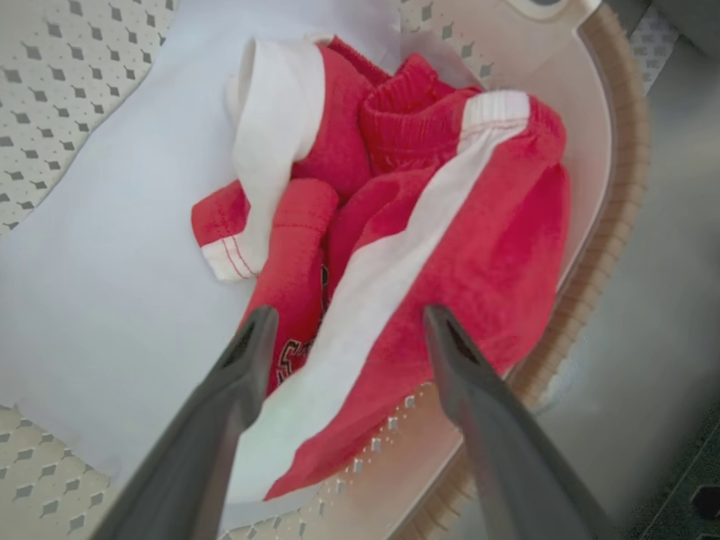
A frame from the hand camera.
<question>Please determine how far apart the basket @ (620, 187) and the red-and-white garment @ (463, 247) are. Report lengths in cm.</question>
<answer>It comes to 6.6 cm.</answer>
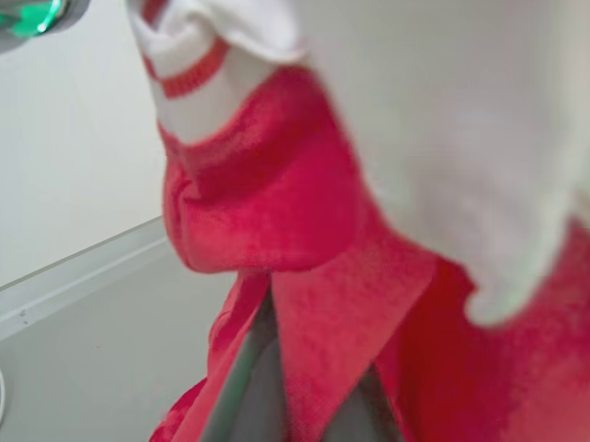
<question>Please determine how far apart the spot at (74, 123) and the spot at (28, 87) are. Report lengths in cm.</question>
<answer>It comes to 7.6 cm.</answer>
